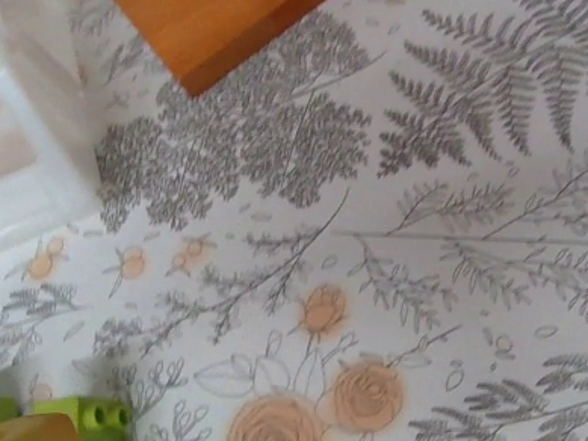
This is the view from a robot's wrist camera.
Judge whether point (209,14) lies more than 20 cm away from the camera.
Yep.
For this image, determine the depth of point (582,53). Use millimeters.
252 mm.
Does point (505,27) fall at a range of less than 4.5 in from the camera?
Nope.
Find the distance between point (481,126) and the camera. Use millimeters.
254 mm.
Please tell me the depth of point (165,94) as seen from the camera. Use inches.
12.2 in.
